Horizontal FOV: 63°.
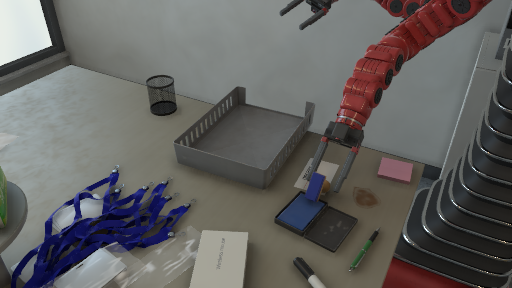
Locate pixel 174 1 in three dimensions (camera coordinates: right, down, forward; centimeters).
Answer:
(-47.4, -82.8, 245.2)

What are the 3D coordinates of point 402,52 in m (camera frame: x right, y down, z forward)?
(0.355, -0.222, 1.023)

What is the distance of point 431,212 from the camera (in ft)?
4.592

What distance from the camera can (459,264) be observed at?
1.329 meters

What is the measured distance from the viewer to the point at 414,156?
7.219 feet

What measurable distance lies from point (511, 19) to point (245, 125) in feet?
3.878

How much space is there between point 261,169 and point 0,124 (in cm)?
81.2

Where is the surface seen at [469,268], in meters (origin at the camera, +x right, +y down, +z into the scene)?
(0.676, 0.394, 1.336)

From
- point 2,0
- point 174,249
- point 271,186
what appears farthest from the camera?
point 2,0

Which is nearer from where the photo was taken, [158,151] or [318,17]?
[158,151]

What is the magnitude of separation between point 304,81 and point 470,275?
1.286 m

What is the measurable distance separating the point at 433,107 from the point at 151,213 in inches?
62.11

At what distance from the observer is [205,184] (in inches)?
39.58

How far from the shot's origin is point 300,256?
0.825m

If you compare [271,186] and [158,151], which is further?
[158,151]

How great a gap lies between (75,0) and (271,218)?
2568 mm

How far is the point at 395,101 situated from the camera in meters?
2.099

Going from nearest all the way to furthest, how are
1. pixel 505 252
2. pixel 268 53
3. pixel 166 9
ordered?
pixel 505 252
pixel 268 53
pixel 166 9

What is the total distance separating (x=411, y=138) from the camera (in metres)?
2.158

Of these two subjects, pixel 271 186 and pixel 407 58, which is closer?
pixel 271 186

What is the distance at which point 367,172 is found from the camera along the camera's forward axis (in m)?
1.045

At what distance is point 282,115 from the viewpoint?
1265 millimetres

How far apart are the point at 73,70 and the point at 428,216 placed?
1341mm
